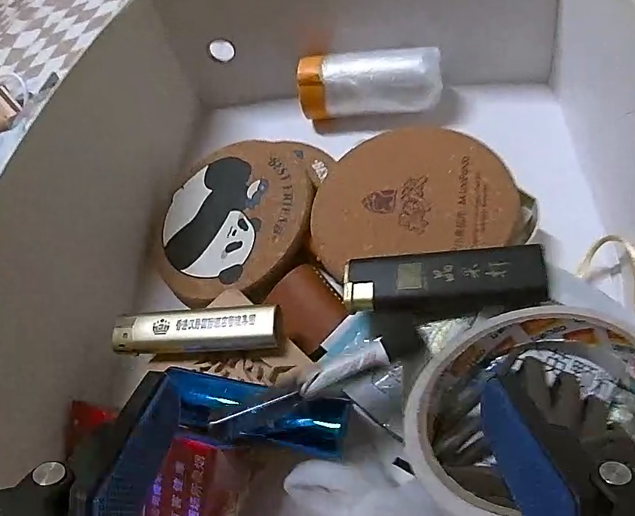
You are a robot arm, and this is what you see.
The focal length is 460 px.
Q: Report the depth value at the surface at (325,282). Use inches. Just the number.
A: 8.0
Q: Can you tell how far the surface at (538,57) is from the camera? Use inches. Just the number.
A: 9.9
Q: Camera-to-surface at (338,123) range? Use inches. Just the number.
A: 11.1
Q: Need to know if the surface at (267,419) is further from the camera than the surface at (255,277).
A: no
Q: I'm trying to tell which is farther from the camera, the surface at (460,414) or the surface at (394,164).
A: surface at (394,164)
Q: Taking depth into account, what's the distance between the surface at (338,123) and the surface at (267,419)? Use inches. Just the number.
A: 7.5
